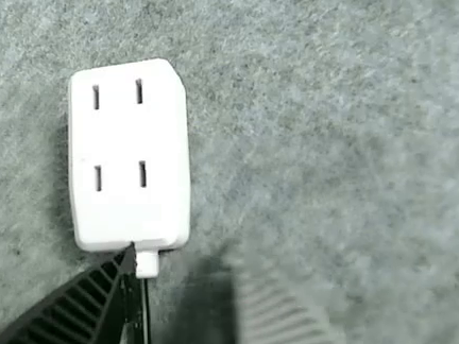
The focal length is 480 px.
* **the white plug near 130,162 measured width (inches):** 1.2
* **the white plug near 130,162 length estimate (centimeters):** 4.6
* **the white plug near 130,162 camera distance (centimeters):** 12.0
